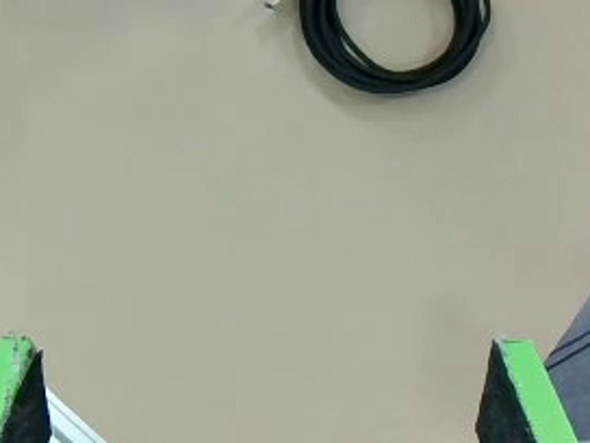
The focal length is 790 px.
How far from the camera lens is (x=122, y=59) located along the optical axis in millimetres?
491

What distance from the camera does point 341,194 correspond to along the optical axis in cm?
49.3

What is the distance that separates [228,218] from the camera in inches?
19.03

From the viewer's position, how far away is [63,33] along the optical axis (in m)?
0.49

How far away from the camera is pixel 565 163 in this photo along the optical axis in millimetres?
513

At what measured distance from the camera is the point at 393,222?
494 mm

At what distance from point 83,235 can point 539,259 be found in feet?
0.96

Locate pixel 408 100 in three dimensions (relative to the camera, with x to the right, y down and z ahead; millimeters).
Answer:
(75, -78, 507)

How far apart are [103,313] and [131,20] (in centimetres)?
19.1

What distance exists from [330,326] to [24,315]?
18.8 cm

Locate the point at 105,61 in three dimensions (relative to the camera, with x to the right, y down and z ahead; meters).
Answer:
(-0.122, -0.102, 0.490)

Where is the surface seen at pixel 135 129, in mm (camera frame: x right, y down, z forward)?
(-100, -58, 485)

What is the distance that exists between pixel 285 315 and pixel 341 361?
45mm

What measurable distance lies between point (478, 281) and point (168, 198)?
0.666 feet

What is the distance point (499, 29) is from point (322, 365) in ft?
0.85

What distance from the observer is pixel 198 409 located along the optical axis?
464mm

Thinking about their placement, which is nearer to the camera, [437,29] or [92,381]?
[92,381]

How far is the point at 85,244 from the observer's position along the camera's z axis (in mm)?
471

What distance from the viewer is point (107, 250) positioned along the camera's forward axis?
1.549ft
